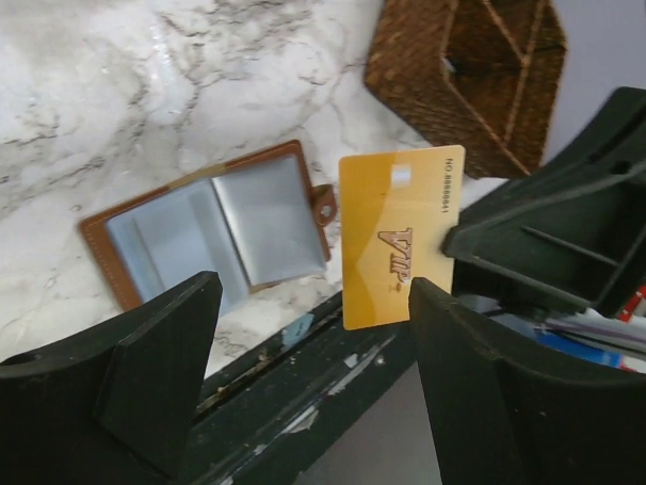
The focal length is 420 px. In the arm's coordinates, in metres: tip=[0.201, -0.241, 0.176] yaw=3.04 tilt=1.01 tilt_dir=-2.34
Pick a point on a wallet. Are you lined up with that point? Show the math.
Wallet: pixel (245, 219)
Spot straight below the gripper: (144, 239)
Gap right in the image: about 0.071 m
Gap up in the image: about 0.007 m
Image right, in the arm's axes = (cos(yaw), sin(yaw)) = (cos(3.04), sin(3.04)) = (-0.995, 0.101)
Image up, in the arm's axes = (-sin(yaw), cos(yaw)) = (-0.101, -0.995)
Move = gap right * image right + gap up * image up = 0.071 * (-0.995, 0.101) + 0.007 * (-0.101, -0.995) = (-0.071, 0.000) m
Goal = tip + move = (0.201, -0.241) + (-0.071, 0.000) = (0.130, -0.241) m
Distance to move = sqrt((-0.071)^2 + 0.000^2) = 0.071 m
Lined up (within 0.02 m)? 0.071 >= 0.02, so no
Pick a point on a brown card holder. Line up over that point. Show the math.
Brown card holder: pixel (321, 196)
Spot straight below the gripper: (144, 239)
Gap right in the image: about 0.113 m
Gap up in the image: about 0.023 m
Image right, in the arm's axes = (cos(yaw), sin(yaw)) = (cos(3.04), sin(3.04)) = (-0.995, 0.101)
Image up, in the arm's axes = (-sin(yaw), cos(yaw)) = (-0.101, -0.995)
Move = gap right * image right + gap up * image up = 0.113 * (-0.995, 0.101) + 0.023 * (-0.101, -0.995) = (-0.115, -0.011) m
Goal = tip + move = (0.201, -0.241) + (-0.115, -0.011) = (0.086, -0.252) m
Distance to move = sqrt((-0.115)^2 + (-0.011)^2) = 0.116 m
Lined up to begin with (within 0.02 m)? 0.116 >= 0.02, so no
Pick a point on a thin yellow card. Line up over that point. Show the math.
Thin yellow card: pixel (400, 197)
Spot straight below the gripper: (144, 239)
Gap right in the image: about 0.050 m
Gap up in the image: about 0.029 m
Image right, in the arm's axes = (cos(yaw), sin(yaw)) = (cos(3.04), sin(3.04)) = (-0.995, 0.101)
Image up, in the arm's axes = (-sin(yaw), cos(yaw)) = (-0.101, -0.995)
Move = gap right * image right + gap up * image up = 0.050 * (-0.995, 0.101) + 0.029 * (-0.101, -0.995) = (-0.053, -0.024) m
Goal = tip + move = (0.201, -0.241) + (-0.053, -0.024) = (0.148, -0.265) m
Distance to move = sqrt((-0.053)^2 + (-0.024)^2) = 0.058 m
Lined up to begin with (within 0.02 m)? 0.058 >= 0.02, so no
